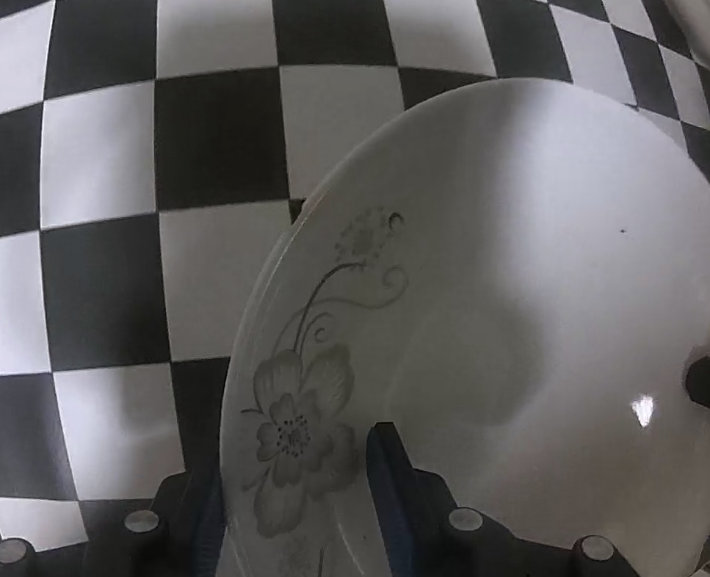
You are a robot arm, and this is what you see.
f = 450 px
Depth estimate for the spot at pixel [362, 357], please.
10.9 centimetres
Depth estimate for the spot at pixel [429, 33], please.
13.5 centimetres
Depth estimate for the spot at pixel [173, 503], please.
7.4 centimetres
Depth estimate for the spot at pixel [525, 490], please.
13.1 centimetres
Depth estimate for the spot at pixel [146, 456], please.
11.5 centimetres
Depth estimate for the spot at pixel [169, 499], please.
7.5 centimetres
